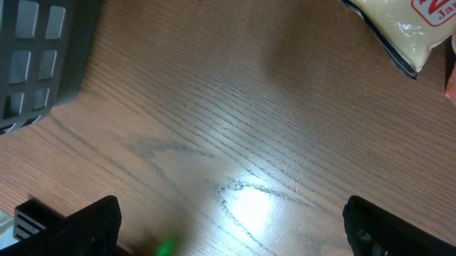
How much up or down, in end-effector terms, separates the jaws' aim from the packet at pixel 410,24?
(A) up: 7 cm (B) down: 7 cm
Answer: (A) up: 7 cm
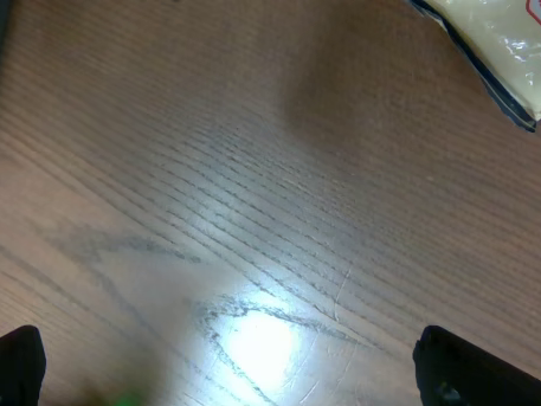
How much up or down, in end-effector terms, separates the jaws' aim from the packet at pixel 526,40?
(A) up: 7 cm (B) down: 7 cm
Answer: (A) up: 7 cm
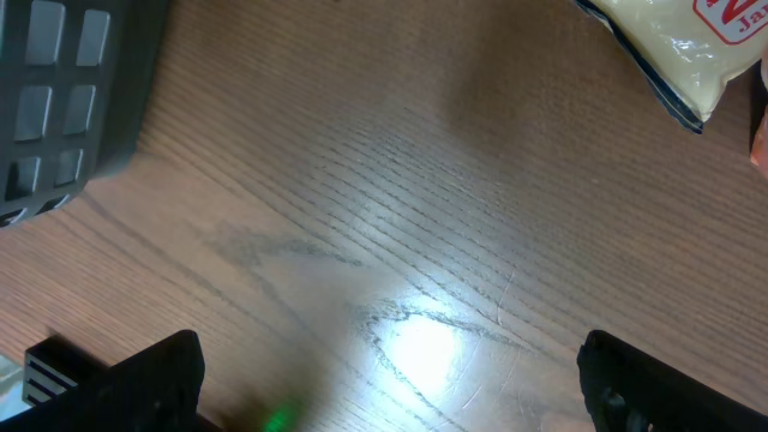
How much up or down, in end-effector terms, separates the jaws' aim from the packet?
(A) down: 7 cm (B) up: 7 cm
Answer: (B) up: 7 cm
